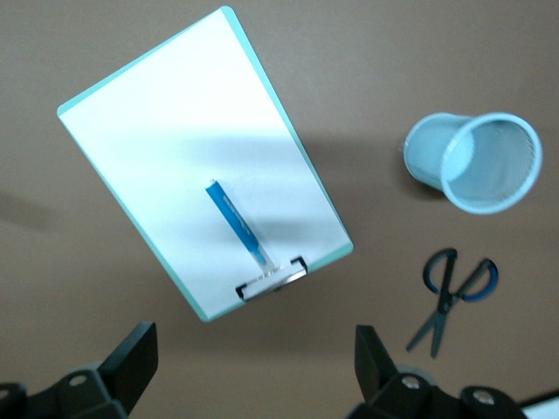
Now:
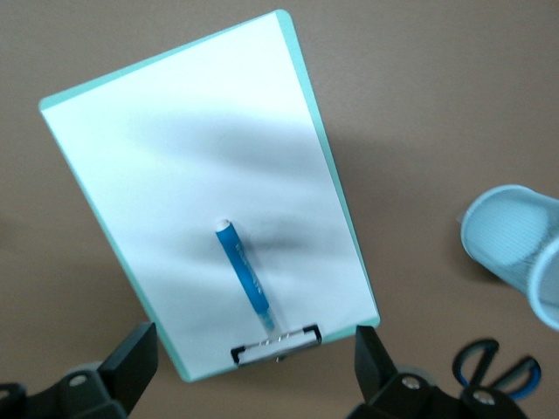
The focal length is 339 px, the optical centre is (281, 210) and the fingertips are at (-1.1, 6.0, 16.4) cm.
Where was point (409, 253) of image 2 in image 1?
[365, 185]
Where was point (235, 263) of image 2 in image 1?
[225, 212]
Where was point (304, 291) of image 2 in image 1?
[285, 228]
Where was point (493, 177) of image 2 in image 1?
[421, 110]
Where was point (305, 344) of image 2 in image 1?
[294, 273]
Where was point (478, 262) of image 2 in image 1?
[423, 182]
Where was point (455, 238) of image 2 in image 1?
[400, 166]
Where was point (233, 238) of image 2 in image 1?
[220, 192]
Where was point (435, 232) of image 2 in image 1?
[383, 164]
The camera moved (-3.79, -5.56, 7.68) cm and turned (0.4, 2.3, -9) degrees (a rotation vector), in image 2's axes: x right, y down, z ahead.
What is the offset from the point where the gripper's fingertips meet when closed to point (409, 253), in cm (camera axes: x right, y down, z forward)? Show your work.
Same point in image 1: (365, 185)
Lens distortion: small
With the camera's turn undone = (365, 185) rotated by (-0.4, -2.3, 9) degrees = (353, 200)
Disparity in x = 353 − 409 = -56 px
Pixels from centre = 353 − 281 = 72 px
Depth = (focal length × move right − pixels from centre × move ahead) / disparity = (339 × (-3.79) − 72 × 7.68) / (-56) = (-1284.81 − 552.96) / (-56) = -1837.77 / (-56) = 32.8 cm
Right of the camera = (x − centre x) × depth / focal length = (409 − 281) × 32.8 / 339 = 12.4 cm
Down from the camera = (y − centre y) × depth / focal length = (253 − 210) × 32.8 / 339 = 4.2 cm
Offset = (right, down, depth) − fingertips = (12.4, 4.2, 32.8) − (-1.1, 6.0, 16.4) = (13.5, -1.8, 16.4) cm
Between the fingers? no
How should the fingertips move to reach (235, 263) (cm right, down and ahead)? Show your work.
Same point in image 1: (225, 212)
Lens distortion: small
With the camera's turn undone = (225, 212) rotated by (-0.4, -2.3, 9) degrees = (211, 204)
Disparity in y = 204 − 263 = -59 px
Pixels from centre = 204 − 210 = -6 px
Depth = (focal length × move down − pixels from centre × move ahead) / disparity = (339 × (-5.56) − (-6) × 7.68) / (-59) = (-1884.84 − (-46.08)) / (-59) = -1838.76 / (-59) = 31.2 cm
Right of the camera = (x − centre x) × depth / focal length = (235 − 281) × 31.2 / 339 = -4.2 cm
Down from the camera = (y − centre y) × depth / focal length = (263 − 210) × 31.2 / 339 = 4.9 cm
Offset = (right, down, depth) − fingertips = (-4.2, 4.9, 31.2) − (-1.1, 6.0, 16.4) = (-3.1, -1.1, 14.8) cm
Between the fingers? no
